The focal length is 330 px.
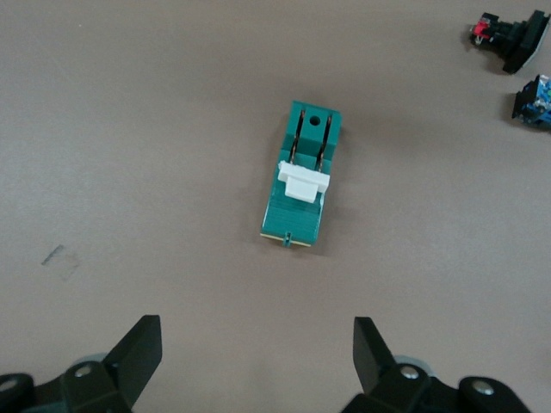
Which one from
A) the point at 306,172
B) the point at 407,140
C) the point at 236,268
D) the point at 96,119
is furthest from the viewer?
the point at 407,140

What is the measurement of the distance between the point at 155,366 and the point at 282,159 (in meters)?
0.17

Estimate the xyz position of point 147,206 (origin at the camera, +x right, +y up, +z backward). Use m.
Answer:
(-0.109, 0.003, -0.277)

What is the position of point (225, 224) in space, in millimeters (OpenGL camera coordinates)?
(-43, -12, -279)

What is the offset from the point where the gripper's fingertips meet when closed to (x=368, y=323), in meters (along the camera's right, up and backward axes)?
(0.048, 0.015, 0.025)

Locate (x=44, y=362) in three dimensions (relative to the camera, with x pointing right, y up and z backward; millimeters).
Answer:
(-170, -111, -241)

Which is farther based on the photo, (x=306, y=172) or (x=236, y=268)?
(x=236, y=268)

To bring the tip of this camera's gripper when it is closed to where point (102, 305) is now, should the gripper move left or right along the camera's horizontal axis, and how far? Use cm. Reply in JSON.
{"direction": "left", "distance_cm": 12.4}

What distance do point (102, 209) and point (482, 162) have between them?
34.5 cm

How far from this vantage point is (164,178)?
284 mm

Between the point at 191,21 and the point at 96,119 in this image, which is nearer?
the point at 96,119

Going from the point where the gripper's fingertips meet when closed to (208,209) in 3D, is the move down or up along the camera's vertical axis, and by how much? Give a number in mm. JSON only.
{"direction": "up", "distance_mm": 63}

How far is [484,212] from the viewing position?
0.990ft

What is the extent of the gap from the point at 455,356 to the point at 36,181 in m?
0.37

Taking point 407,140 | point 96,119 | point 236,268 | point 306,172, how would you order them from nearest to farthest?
point 306,172 < point 236,268 < point 96,119 < point 407,140

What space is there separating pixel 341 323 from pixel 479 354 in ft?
0.38

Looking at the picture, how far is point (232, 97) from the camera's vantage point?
309 mm

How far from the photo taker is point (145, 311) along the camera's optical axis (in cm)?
25.6

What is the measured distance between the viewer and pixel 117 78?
11.97 inches

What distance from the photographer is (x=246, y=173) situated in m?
0.29

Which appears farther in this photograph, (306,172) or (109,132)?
(109,132)

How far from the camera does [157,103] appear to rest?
301 millimetres

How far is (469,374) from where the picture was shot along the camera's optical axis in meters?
0.26

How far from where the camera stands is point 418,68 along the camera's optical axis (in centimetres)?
33.6

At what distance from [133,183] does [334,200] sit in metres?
0.17

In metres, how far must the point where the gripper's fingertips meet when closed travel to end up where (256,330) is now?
0.10

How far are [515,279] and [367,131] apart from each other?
7.23 inches
